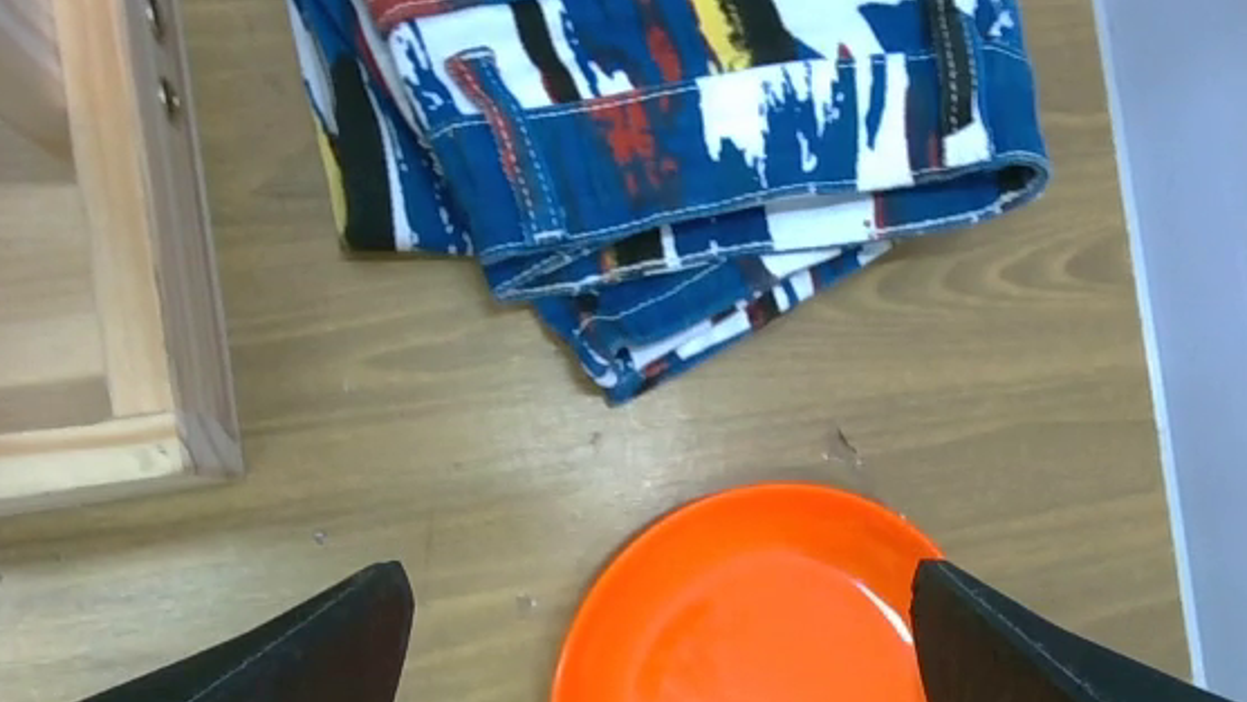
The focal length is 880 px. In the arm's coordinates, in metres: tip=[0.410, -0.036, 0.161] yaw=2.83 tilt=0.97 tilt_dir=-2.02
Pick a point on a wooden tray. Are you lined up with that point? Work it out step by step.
Wooden tray: at (50, 362)
Spot straight below the gripper: (588, 563)
Gap right in the picture ≈ -0.162 m
Gap up in the picture ≈ 0.062 m
Picture right, in the arm's axes = (cos(yaw), sin(yaw)) = (cos(2.83), sin(2.83)) = (-0.952, 0.307)
Picture up, in the arm's axes = (-sin(yaw), cos(yaw)) = (-0.307, -0.952)
Move = gap right × picture right + gap up × picture up = -0.162 × (-0.952, 0.307) + 0.062 × (-0.307, -0.952) = (0.135, -0.109) m
New position = tip + move = (0.410, -0.036) + (0.135, -0.109) = (0.545, -0.145) m
Length of the move = √(0.135² + (-0.109)²) = 0.174 m
Lined up (within 0.02 m)? 0.174 ≥ 0.02, so no
